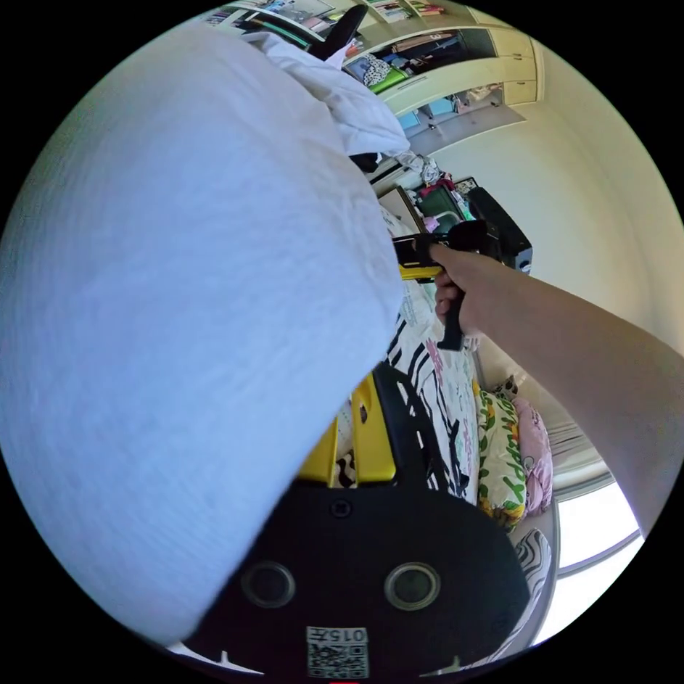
[INFO] the spot at (x=445, y=442) depth estimate: 41.5 centimetres
[INFO] viewer distance to the spot at (x=503, y=447): 82.9 centimetres
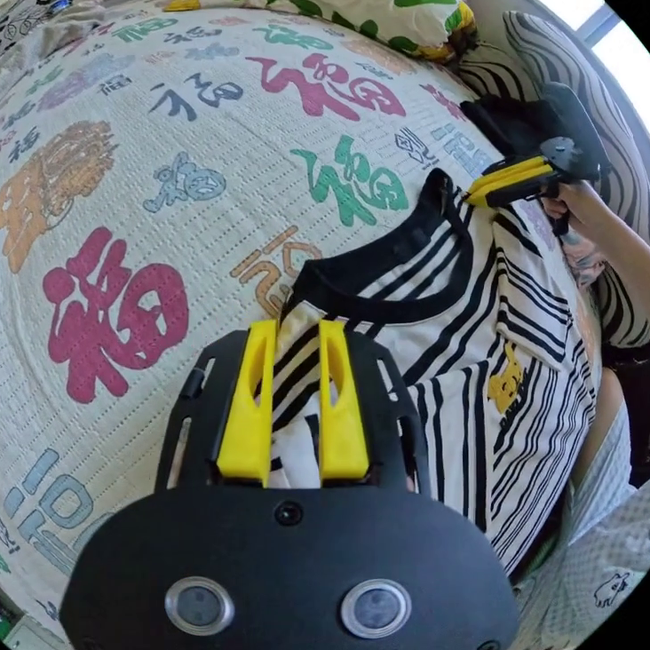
[INFO] the spot at (x=109, y=376) depth estimate: 12.8 centimetres
[INFO] viewer distance to the spot at (x=235, y=522): 4.3 centimetres
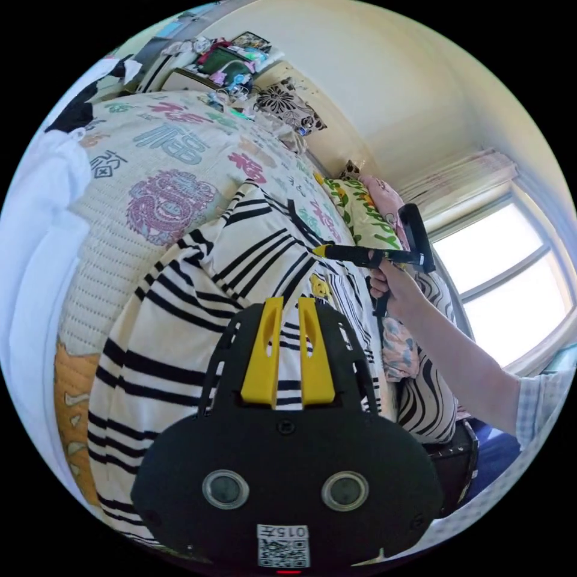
[INFO] the spot at (x=394, y=376) depth estimate: 52.3 centimetres
[INFO] viewer distance to the spot at (x=410, y=354): 55.9 centimetres
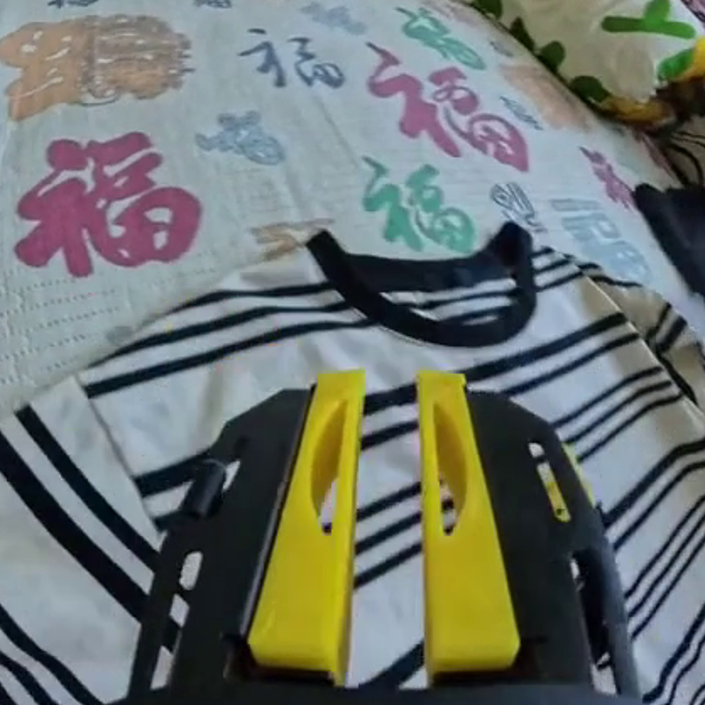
[INFO] the spot at (x=697, y=83) depth estimate: 74.8 centimetres
[INFO] viewer distance to the spot at (x=406, y=61): 51.6 centimetres
